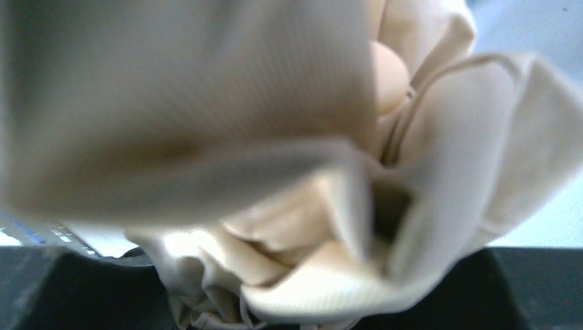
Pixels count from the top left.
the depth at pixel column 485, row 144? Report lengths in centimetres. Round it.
6 cm
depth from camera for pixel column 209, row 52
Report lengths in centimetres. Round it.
6 cm
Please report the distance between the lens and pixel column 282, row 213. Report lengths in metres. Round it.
0.06 m
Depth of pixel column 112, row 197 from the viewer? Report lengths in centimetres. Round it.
7 cm
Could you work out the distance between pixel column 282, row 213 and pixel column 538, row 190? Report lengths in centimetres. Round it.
6 cm
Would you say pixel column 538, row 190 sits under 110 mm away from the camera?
yep
